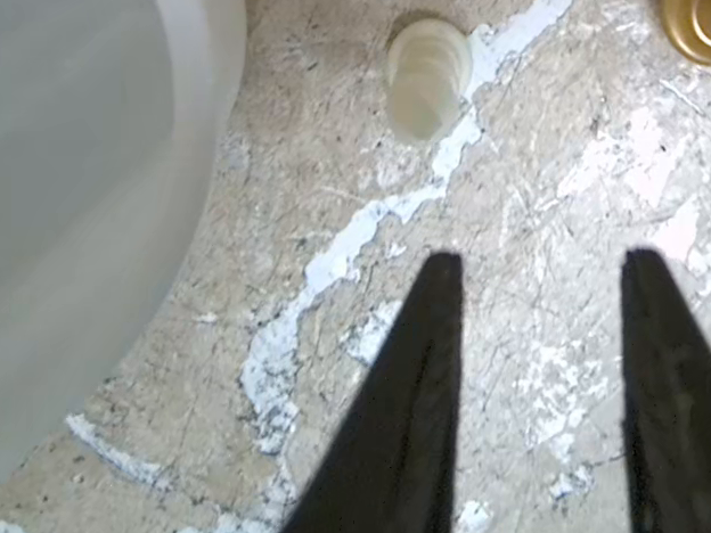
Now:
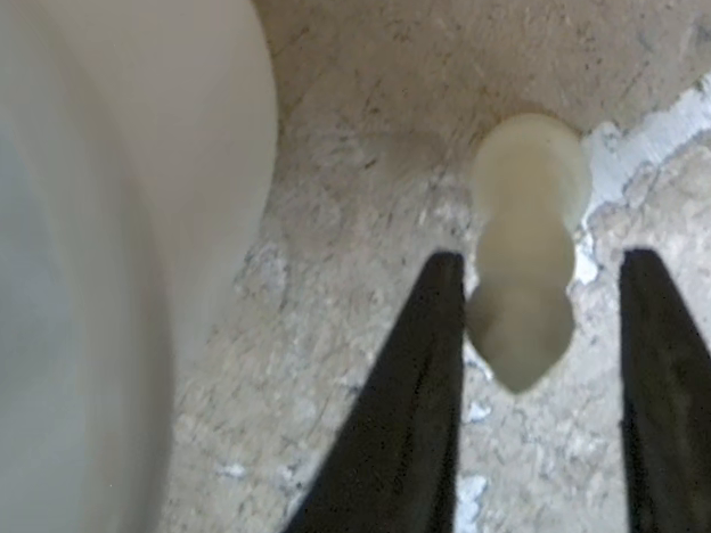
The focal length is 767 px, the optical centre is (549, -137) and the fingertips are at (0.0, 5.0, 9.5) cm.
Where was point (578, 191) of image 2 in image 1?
[464, 75]
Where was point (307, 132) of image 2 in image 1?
[264, 46]
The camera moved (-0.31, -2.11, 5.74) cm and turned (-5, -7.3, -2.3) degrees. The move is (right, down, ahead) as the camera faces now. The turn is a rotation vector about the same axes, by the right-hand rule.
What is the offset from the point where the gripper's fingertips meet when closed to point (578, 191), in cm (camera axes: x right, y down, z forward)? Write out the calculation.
Same point in image 1: (464, 75)
Lens distortion: small
Corrected for the turn = (464, 75) rotated by (5, 7.3, 2.3) degrees = (556, 2)
Shift in y = 2 - 191 = -189 px
Pixels from centre = 2 - (-137) = 139 px
Depth = (focal length · move down - pixels from centre · move ahead) / shift = (767 · (-2.11) - 139 · 5.74) / (-189) = (-1618.37 - 797.86) / (-189) = -2416.23 / (-189) = 12.8 cm
Right of the camera ≈ 0.5 cm
Down from the camera ≈ 5.1 cm
From the fingertips = (right, down, depth) - fingertips = (0.5, 5.1, 12.8) - (0.0, 5.0, 9.5) = (0.5, 0.1, 3.3) cm
Between the fingers? no
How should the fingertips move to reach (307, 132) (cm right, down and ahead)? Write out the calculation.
Same point in image 1: (264, 46)
Lens distortion: small
Corrected for the turn = (264, 46) rotated by (5, 7.3, 2.3) degrees = (369, -38)
Shift in y = -38 - 132 = -170 px
Pixels from centre = -38 - (-137) = 99 px
Depth = (focal length · move down - pixels from centre · move ahead) / shift = (767 · (-2.11) - 99 · 5.74) / (-170) = (-1618.37 - 568.26) / (-170) = -2186.63 / (-170) = 12.9 cm
Right of the camera ≈ -4.1 cm
Down from the camera ≈ 4.2 cm
From the fingertips = (right, down, depth) - fingertips = (-4.1, 4.2, 12.9) - (0.0, 5.0, 9.5) = (-4.1, -0.8, 3.4) cm
Between the fingers? no
